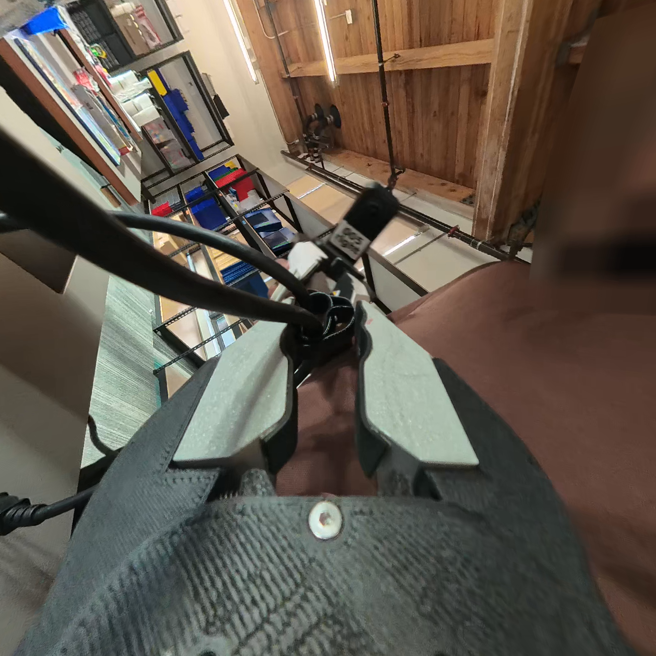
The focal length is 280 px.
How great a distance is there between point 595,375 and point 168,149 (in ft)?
18.924

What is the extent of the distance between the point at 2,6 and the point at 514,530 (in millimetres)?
529

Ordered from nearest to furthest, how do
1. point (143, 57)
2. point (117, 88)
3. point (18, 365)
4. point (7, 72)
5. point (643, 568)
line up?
point (643, 568) → point (18, 365) → point (7, 72) → point (117, 88) → point (143, 57)

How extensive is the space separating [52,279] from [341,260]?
41.1cm

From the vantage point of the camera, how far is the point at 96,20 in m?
3.345

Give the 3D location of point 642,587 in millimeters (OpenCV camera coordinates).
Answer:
(163, 134, 143)

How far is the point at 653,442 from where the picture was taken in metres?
0.166

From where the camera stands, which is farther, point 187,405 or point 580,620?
point 187,405

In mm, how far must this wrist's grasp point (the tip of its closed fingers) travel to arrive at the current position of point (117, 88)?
2714

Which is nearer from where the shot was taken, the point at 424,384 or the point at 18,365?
the point at 424,384

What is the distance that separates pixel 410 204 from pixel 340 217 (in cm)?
91.6

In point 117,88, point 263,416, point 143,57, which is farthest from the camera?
point 143,57

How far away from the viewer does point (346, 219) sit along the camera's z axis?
0.981ft

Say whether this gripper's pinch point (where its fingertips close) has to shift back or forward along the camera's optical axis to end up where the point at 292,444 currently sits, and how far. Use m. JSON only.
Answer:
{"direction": "back", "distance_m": 0.073}

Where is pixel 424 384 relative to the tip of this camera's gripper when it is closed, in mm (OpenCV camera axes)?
(30, 32, -69)

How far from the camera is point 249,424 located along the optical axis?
7.1 centimetres

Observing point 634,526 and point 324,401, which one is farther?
point 324,401

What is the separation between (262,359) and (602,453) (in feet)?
0.718

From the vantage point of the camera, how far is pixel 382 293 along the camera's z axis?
2.325 metres

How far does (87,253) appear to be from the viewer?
0.141 ft

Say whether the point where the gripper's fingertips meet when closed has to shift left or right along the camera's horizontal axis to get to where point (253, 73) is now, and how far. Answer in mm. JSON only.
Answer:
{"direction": "left", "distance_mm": 1062}

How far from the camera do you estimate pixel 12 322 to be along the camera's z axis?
0.952 ft

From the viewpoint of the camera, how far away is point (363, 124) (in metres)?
4.065

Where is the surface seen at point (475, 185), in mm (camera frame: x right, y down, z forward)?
(1601, -1553, 2996)

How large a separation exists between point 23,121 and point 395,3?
3.616 m

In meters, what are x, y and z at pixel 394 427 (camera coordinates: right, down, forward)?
(0.017, 0.026, 0.071)

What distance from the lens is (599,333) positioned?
0.212 metres
